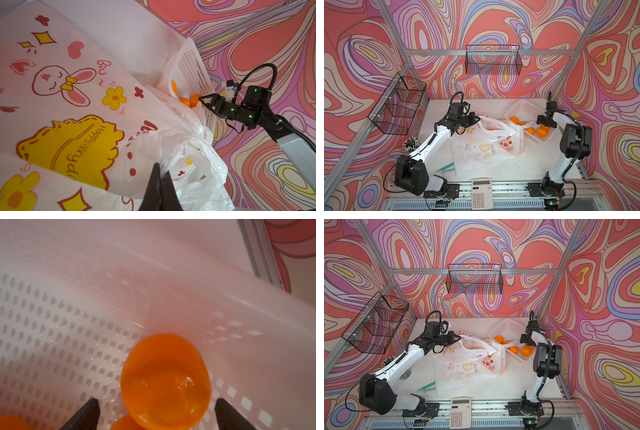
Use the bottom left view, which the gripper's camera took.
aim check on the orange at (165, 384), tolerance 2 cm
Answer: yes
